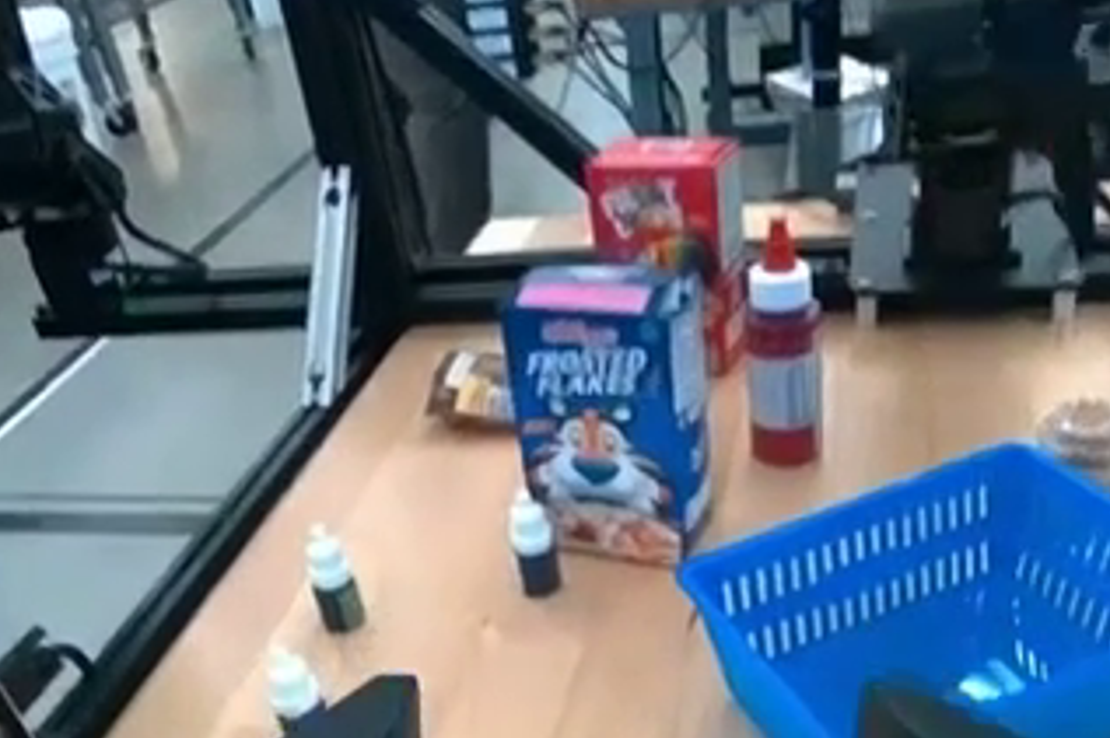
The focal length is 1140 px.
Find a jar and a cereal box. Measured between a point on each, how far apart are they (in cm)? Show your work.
Jar: at (1090, 431), depth ≈ 43.8 cm
Cereal box: at (600, 320), depth ≈ 44.6 cm
Offset across the image ≈ 19.4 cm
Depth offset = 44.6 - 43.8 = 0.8 cm
Straight-line distance = √(offset across the image² + depth offset²) = √(19.4² + 0.8²) = 19.4 cm
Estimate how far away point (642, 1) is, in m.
1.807
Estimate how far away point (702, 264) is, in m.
0.604
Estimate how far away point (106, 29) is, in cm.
439.8
